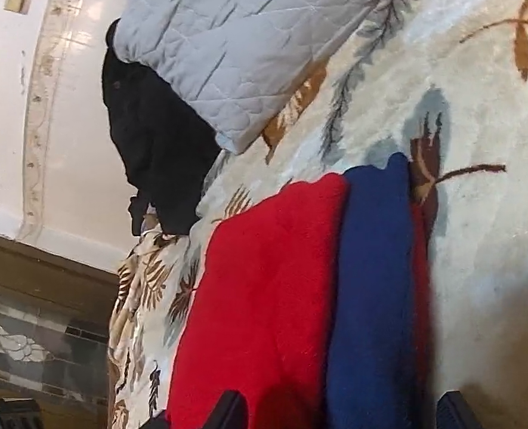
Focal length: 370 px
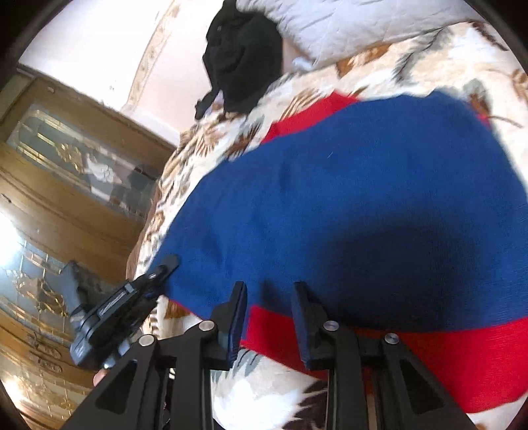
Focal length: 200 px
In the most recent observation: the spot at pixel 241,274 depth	17 cm
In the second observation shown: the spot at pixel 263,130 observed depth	35 cm
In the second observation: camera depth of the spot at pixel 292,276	14 cm
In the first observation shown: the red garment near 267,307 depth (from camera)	17 cm
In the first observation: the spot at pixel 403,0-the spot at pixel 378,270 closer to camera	the spot at pixel 378,270
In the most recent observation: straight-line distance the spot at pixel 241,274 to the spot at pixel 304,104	30 cm
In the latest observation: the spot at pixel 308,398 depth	11 cm
